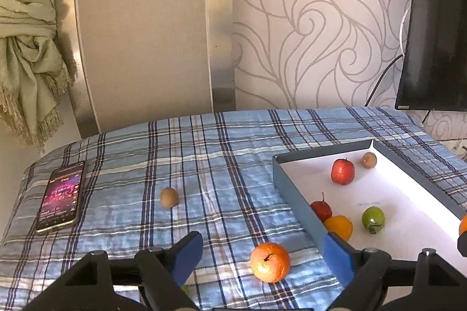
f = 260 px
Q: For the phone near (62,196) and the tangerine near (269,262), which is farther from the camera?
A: That's the phone.
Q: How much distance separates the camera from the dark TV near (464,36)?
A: 55.3 centimetres.
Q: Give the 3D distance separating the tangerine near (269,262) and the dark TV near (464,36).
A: My estimate is 87.6 centimetres.
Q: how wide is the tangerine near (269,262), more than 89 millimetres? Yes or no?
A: No.
